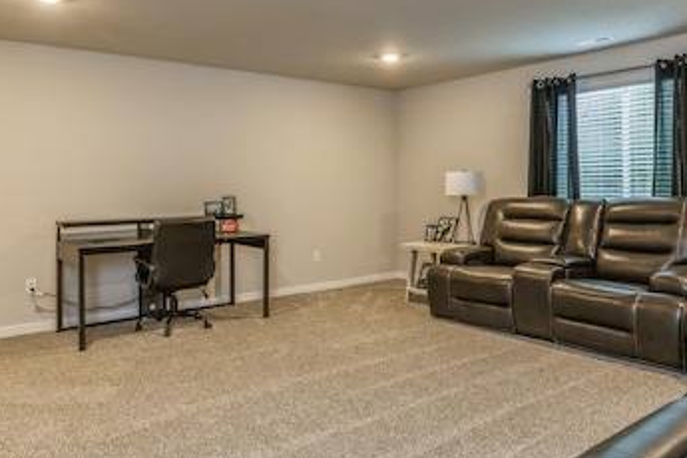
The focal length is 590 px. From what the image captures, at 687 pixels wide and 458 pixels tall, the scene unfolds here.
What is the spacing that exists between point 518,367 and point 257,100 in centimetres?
361

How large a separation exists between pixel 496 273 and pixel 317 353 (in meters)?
1.59

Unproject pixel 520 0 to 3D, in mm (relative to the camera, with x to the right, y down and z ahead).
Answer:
(1102, -1424, 3600)

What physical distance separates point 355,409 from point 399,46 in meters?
2.94

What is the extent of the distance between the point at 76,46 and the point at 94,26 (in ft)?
2.37

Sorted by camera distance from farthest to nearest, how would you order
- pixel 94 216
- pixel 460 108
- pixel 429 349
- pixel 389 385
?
pixel 460 108
pixel 94 216
pixel 429 349
pixel 389 385

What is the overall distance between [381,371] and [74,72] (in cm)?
345

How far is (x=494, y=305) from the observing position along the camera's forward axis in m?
4.66

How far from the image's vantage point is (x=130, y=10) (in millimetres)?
3727

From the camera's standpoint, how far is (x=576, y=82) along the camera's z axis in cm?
525

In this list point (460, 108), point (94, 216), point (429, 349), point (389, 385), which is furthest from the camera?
point (460, 108)

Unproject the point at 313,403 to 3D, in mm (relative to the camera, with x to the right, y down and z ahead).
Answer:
(-159, 913, 3194)

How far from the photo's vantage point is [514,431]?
111 inches

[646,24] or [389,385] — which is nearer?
[389,385]

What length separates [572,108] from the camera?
524 centimetres

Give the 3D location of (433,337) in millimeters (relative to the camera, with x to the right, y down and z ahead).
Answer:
(673, 806, 4516)

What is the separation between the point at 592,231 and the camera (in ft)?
15.7

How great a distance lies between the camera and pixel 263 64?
18.0 ft

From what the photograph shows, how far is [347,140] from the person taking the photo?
6.65m

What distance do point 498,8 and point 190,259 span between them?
113 inches

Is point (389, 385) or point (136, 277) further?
point (136, 277)

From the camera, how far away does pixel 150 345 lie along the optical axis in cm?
433

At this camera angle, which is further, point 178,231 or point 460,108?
point 460,108
